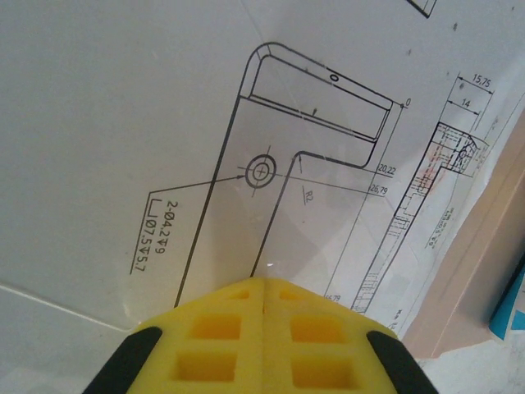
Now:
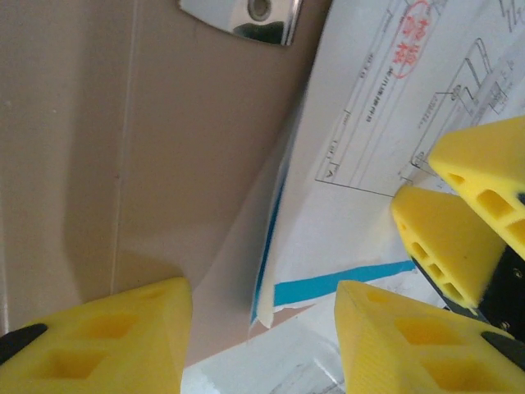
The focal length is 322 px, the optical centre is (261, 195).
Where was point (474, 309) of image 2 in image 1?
out of view
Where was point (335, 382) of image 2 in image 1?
out of view
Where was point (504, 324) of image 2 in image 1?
out of view
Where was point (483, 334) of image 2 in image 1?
on the gripper
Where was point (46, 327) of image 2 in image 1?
on the gripper
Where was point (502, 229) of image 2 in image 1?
out of view
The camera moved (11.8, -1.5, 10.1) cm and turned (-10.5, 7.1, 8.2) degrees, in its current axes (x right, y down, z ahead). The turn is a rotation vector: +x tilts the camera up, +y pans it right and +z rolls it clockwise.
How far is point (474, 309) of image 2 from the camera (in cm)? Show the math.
In image 1: out of view, so can't triangulate
Depth by eye ≈ 14.3 cm
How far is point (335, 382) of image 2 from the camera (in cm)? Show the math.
In image 1: out of view, so can't triangulate
Depth by eye ≈ 26.1 cm
